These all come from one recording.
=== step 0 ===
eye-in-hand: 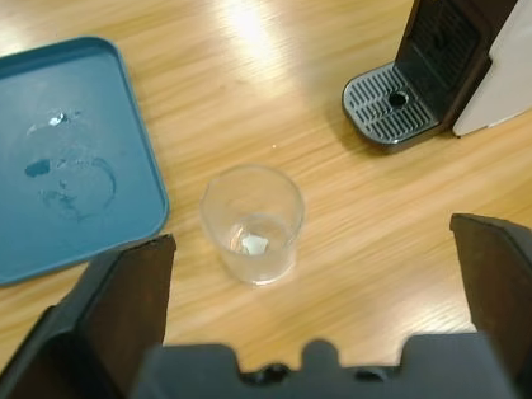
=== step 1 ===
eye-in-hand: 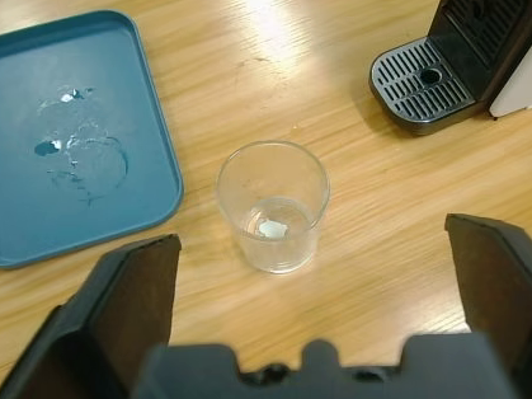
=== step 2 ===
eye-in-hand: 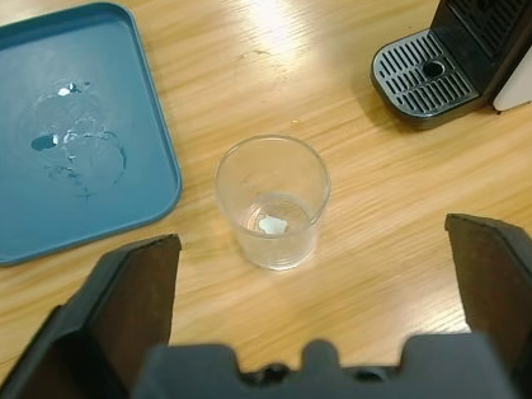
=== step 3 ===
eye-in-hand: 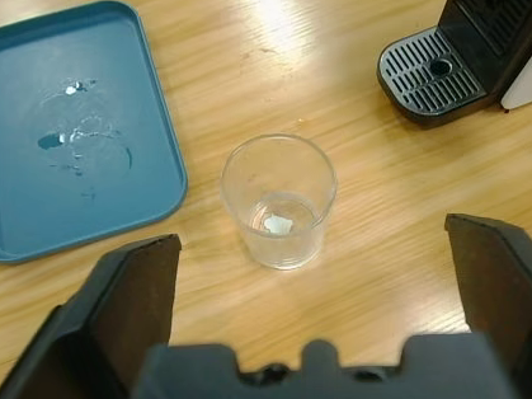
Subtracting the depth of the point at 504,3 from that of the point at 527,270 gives -20.7 centimeters.
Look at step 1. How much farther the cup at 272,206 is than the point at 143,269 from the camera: 22.1 centimeters.
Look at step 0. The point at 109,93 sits 41.7 centimeters from the camera.
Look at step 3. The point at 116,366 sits 8.1 centimeters from the camera.
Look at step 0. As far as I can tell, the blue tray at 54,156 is 38.6 centimeters from the camera.
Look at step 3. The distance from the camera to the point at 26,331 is 29.1 centimeters.
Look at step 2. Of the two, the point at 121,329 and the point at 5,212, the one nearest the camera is the point at 121,329.
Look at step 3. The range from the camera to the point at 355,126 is 35.0 centimeters.
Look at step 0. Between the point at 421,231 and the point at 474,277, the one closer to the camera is the point at 474,277.
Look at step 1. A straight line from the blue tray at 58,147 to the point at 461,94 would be 35.8 centimeters long.
